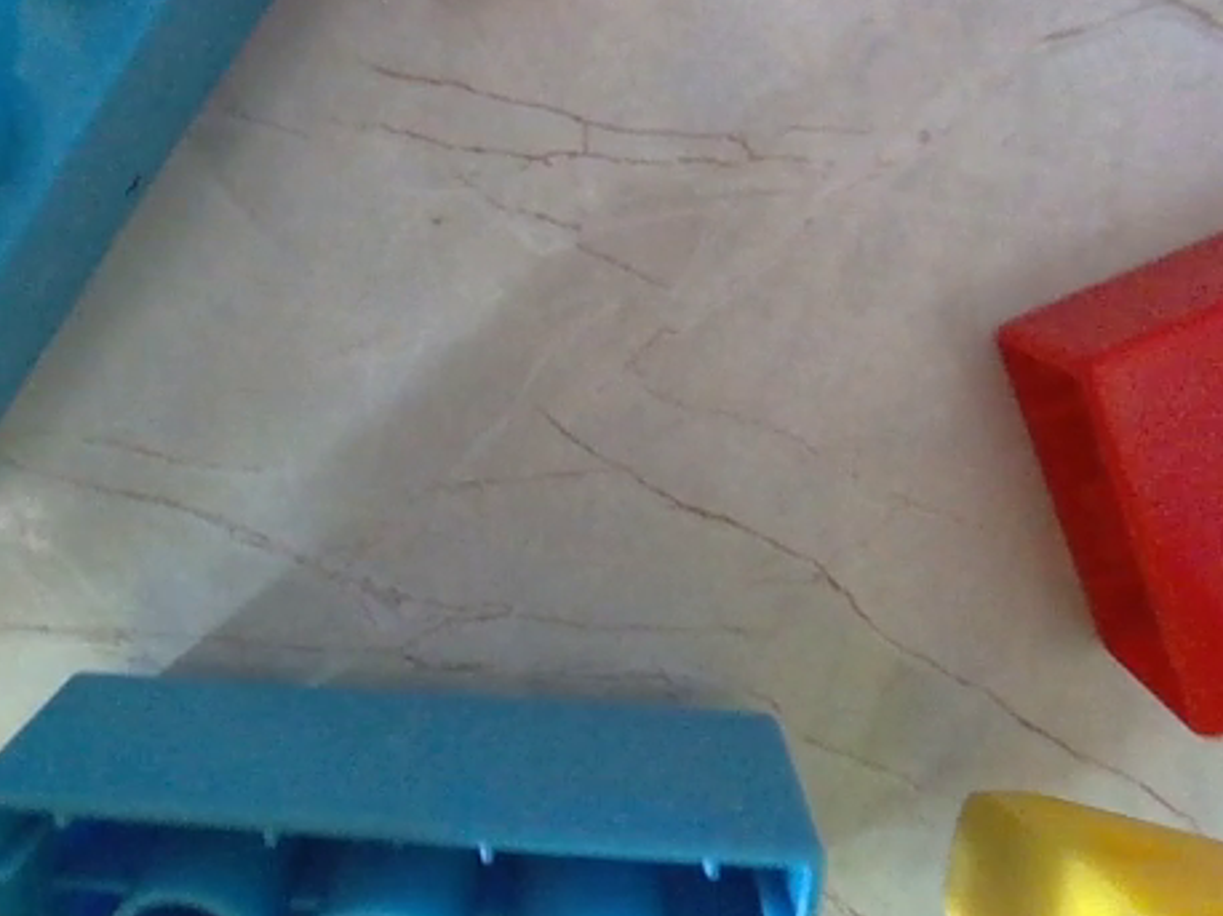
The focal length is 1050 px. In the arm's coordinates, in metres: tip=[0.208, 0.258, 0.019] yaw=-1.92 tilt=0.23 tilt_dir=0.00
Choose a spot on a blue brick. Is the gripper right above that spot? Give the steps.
Blue brick: pixel (393, 866)
Going straight down, the gripper lands at: (490, 853)
Offset right in the picture ~ -0.006 m
Offset up in the picture ~ 0.007 m
Picture right, in the arm's axes = (cos(yaw), sin(yaw)) = (cos(-1.92), sin(-1.92)) = (-0.342, -0.940)
Picture up, in the arm's axes = (-sin(yaw), cos(yaw)) = (0.940, -0.342)
Move = offset right * picture right + offset up * picture up = -0.006 * (-0.342, -0.940) + 0.007 * (0.940, -0.342) = (0.009, 0.003) m
Goal = tip + move = (0.208, 0.258) + (0.009, 0.003) = (0.217, 0.261) m
Distance to move = sqrt(0.009**2 + 0.003**2) = 0.009 m
Lined up (within 0.02 m)? 0.009 < 0.02, so yes
